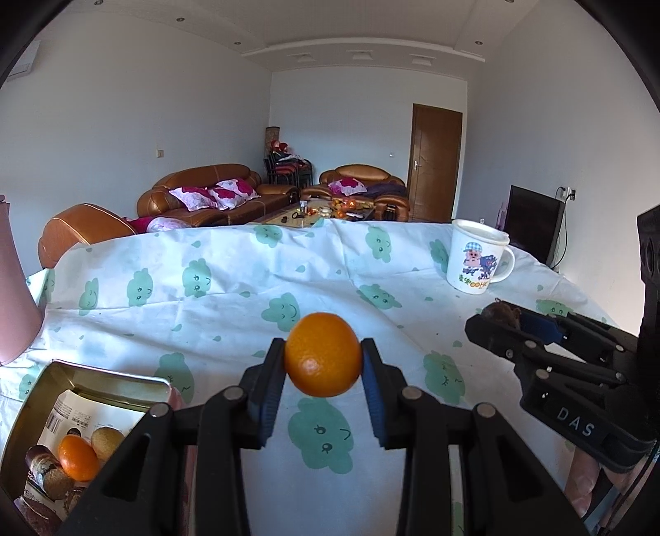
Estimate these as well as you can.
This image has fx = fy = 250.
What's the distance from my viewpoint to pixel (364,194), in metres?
3.310

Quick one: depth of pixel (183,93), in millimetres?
2055

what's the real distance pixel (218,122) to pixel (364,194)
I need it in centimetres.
234.1

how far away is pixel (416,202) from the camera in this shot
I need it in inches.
156.8

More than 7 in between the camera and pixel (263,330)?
yes

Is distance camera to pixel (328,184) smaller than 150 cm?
no

